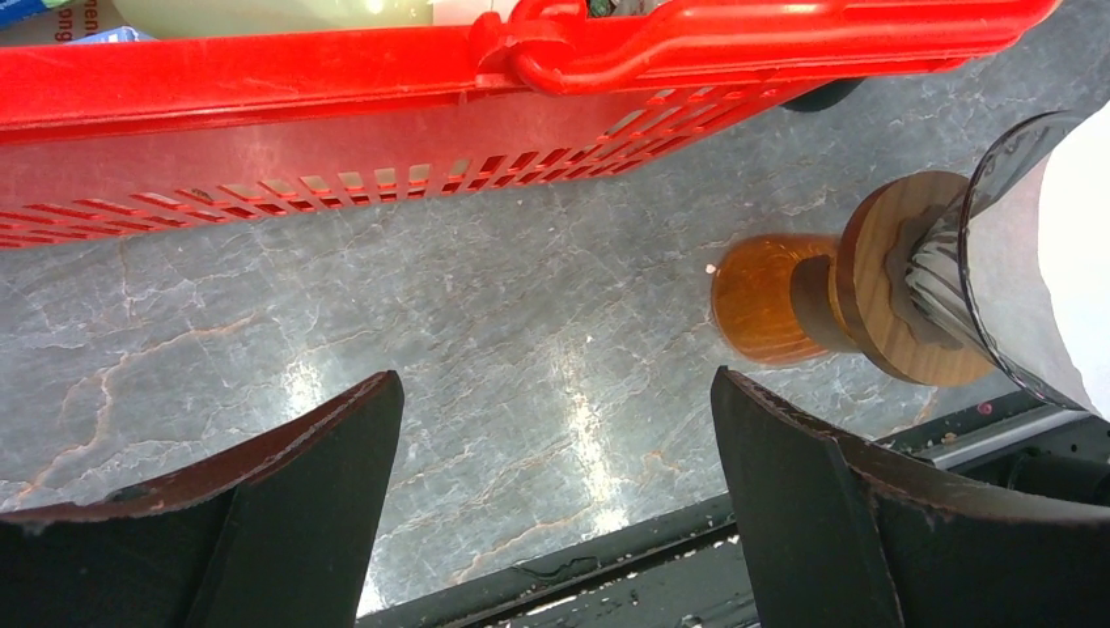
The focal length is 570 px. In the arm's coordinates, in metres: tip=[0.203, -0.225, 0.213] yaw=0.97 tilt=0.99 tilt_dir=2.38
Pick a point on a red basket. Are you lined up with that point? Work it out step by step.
Red basket: pixel (340, 149)
Where the gripper would land if lowered straight down: (480, 374)
Gap right in the picture ≈ -0.065 m
Gap up in the picture ≈ 0.080 m
Picture right, in the arm's axes = (cos(yaw), sin(yaw)) = (cos(0.97), sin(0.97)) = (0.565, 0.825)
Picture up, in the arm's axes = (-sin(yaw), cos(yaw)) = (-0.825, 0.565)
Move = gap right · picture right + gap up · picture up = -0.065 · (0.565, 0.825) + 0.080 · (-0.825, 0.565) = (-0.103, -0.008) m
Target = tip + move = (0.203, -0.225) + (-0.103, -0.008) = (0.100, -0.233) m
Length of the move = √((-0.103)² + (-0.008)²) = 0.103 m
Lined up (within 0.02 m)? 0.103 ≥ 0.02, so no
